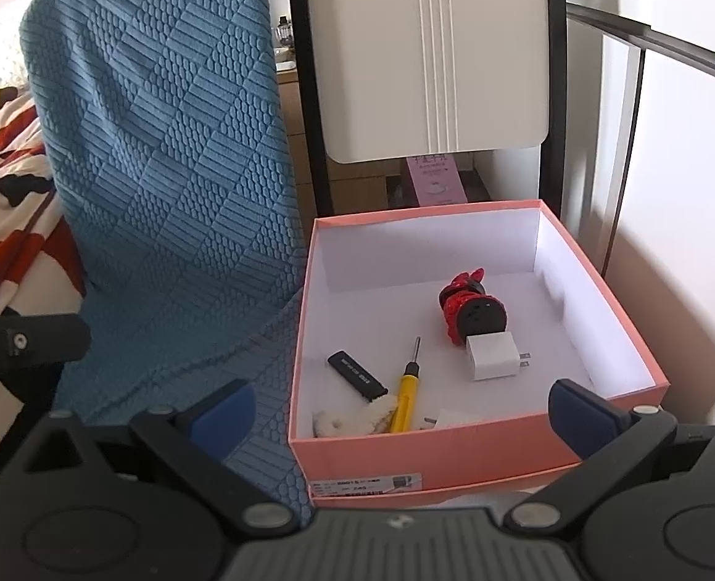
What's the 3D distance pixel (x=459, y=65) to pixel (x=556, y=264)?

28 cm

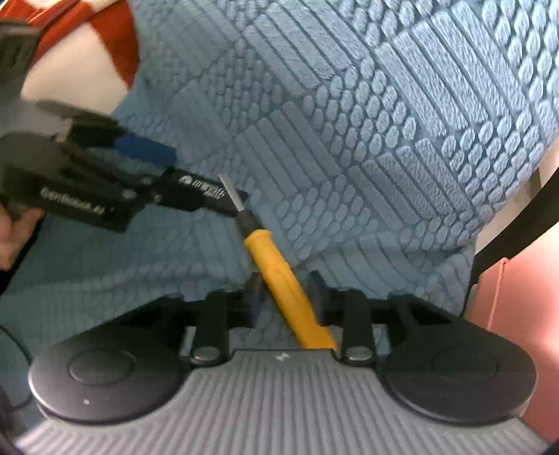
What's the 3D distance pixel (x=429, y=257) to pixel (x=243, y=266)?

13 cm

